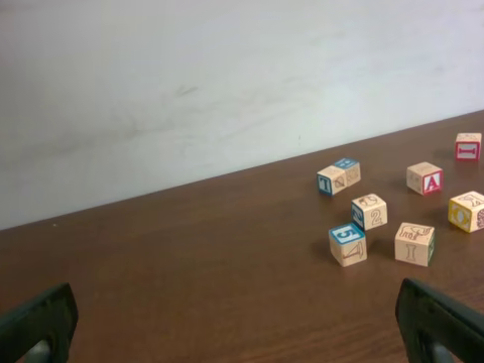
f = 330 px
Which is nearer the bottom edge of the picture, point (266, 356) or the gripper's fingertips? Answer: Point (266, 356) is closer to the bottom edge than the gripper's fingertips.
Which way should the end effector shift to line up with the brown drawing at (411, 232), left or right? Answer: Relative to my fingers, the brown drawing at (411, 232) is on my right.
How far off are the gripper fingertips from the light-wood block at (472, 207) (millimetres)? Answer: The gap from the gripper tips to the light-wood block at (472, 207) is around 355 mm.
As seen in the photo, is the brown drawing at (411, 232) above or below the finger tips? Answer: The brown drawing at (411, 232) appears above the finger tips in the photo.
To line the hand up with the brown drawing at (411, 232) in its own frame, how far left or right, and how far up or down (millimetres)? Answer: To center the brown drawing at (411, 232) on the tool axis, the gripper moves 177 mm to the right and 121 mm down.
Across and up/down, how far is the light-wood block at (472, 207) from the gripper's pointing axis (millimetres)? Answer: The sideways and vertical offset from the gripper's axis to the light-wood block at (472, 207) is 250 mm to the right and 105 mm down.
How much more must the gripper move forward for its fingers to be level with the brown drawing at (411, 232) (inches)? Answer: Ignoring sideways offset, the brown drawing at (411, 232) is ahead of the fingertips along the approach axis by 8.1 in.
